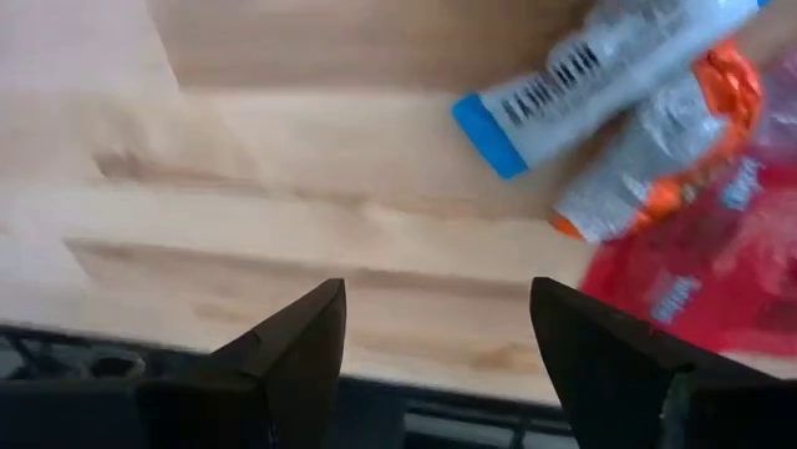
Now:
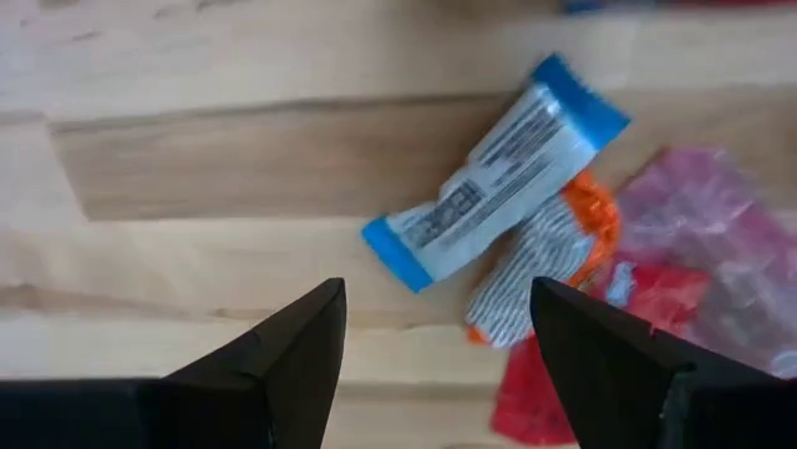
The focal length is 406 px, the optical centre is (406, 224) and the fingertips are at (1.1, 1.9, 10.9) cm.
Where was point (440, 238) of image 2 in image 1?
[541, 116]
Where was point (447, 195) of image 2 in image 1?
[557, 63]
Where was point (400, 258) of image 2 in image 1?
[492, 140]
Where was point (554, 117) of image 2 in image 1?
out of view
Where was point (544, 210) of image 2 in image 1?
[670, 85]
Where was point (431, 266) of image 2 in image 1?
[526, 150]
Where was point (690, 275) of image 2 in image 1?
out of view
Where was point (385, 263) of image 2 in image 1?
[475, 146]
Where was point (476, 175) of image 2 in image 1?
[596, 38]
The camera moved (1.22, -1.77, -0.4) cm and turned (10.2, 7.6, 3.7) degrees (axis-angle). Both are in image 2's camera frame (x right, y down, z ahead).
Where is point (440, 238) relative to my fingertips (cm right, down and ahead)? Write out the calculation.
Match in image 1: (541, 116)
Lens distortion: small
Without the rotation = (541, 116) rotated by (-10.2, -7.6, -3.7) degrees = (476, 187)
Disparity in y = 187 - 238 = -51 px
Pixels from centre = 187 - 224 = -37 px
Depth = (focal length × move down - pixels from centre × move ahead) / disparity = (406 × (-1.77) - (-37) × (-0.4)) / (-51) = (-718.62 - 14.8) / (-51) = -733.42 / (-51) = 14.4 cm
Right of the camera = (x - centre x) × depth / focal length = (440 - 406) × 14.4 / 406 = 1.2 cm
Down from the camera = (y - centre y) × depth / focal length = (238 - 224) × 14.4 / 406 = 0.5 cm
From the fingertips = (right, down, depth) - fingertips = (1.2, 0.5, 14.4) - (1.1, 1.9, 10.9) = (0.1, -1.4, 3.5) cm
If I closed now, would that point be between the fingertips? no
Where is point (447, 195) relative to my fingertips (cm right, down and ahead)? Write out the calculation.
Match in image 1: (557, 63)
Lens distortion: small
Without the rotation = (557, 63) rotated by (-10.2, -7.6, -3.7) degrees = (485, 139)
Disparity in y = 139 - 195 = -56 px
Pixels from centre = 139 - 224 = -85 px
Depth = (focal length × move down - pixels from centre × move ahead) / disparity = (406 × (-1.77) - (-85) × (-0.4)) / (-56) = (-718.62 - 34) / (-56) = -752.62 / (-56) = 13.4 cm
Right of the camera = (x - centre x) × depth / focal length = (447 - 406) × 13.4 / 406 = 1.4 cm
Down from the camera = (y - centre y) × depth / focal length = (195 - 224) × 13.4 / 406 = -1.0 cm
From the fingertips = (right, down, depth) - fingertips = (1.4, -1.0, 13.4) - (1.1, 1.9, 10.9) = (0.3, -2.9, 2.5) cm
If I closed now, would that point be between the fingertips? no
